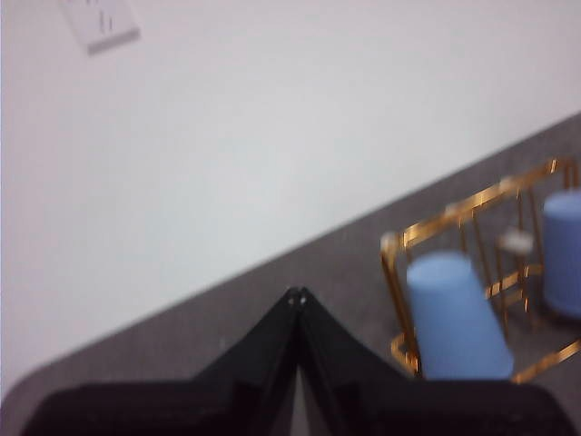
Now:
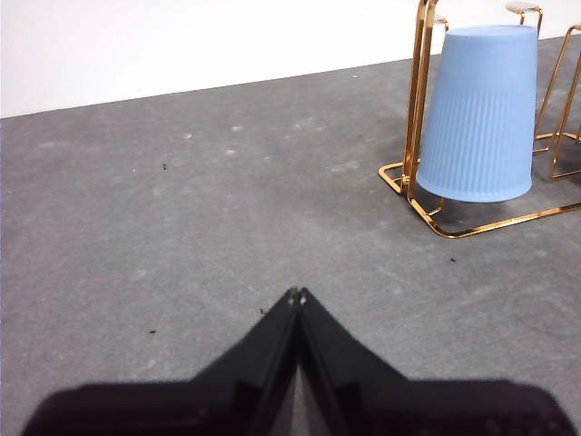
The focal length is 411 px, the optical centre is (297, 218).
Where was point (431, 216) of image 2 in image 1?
hidden
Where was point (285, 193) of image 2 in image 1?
hidden
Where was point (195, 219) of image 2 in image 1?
out of view
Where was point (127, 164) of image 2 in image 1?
hidden
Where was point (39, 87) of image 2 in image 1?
[89, 324]
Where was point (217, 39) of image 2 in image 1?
[225, 241]
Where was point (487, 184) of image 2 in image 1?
hidden
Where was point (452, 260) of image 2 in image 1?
out of view
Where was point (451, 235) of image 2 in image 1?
hidden
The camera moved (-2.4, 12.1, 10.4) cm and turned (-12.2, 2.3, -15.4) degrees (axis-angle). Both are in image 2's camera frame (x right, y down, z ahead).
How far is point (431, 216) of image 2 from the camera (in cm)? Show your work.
Same point in image 1: hidden, so can't triangulate
Depth ≈ 35.3 cm
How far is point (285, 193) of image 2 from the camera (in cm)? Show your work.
Same point in image 1: hidden, so can't triangulate
Depth ≈ 40.1 cm
